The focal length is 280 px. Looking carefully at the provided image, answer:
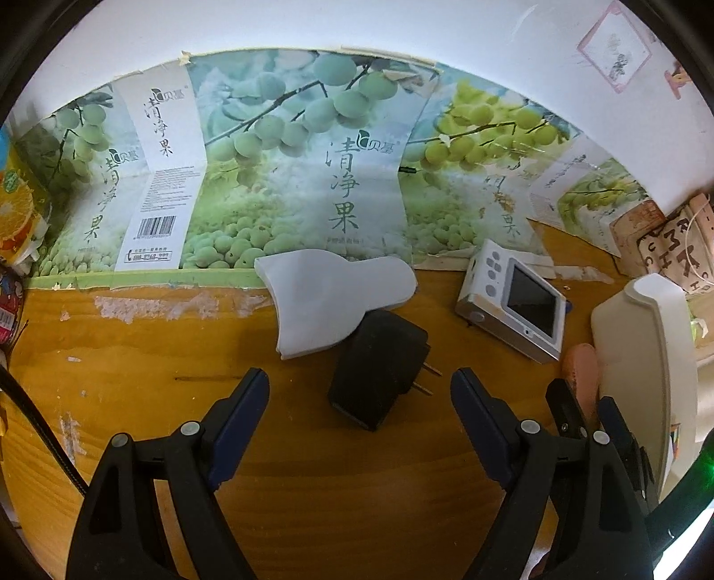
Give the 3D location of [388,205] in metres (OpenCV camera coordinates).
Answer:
(0.023, -0.069, 0.195)

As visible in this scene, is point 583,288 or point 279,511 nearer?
point 279,511

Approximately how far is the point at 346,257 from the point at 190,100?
15.8cm

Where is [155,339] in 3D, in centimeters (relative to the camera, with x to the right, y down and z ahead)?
(-12.2, 2.5, 13.2)

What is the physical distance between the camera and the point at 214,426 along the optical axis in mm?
74

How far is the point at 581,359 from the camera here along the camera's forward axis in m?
0.17

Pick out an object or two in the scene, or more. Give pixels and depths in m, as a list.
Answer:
- black plug adapter (379, 370): 0.129 m

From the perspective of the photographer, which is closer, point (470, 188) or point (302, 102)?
point (302, 102)

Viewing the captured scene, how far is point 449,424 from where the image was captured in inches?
5.87

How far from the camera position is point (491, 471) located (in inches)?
2.73

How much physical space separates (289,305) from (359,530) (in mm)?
136

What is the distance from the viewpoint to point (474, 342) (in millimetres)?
171

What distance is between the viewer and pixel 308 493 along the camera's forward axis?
121mm

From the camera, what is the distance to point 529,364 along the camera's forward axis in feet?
0.57

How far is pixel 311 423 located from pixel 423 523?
0.319 feet

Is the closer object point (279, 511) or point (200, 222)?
point (279, 511)

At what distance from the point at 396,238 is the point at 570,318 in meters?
0.18

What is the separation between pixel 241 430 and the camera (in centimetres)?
8.4
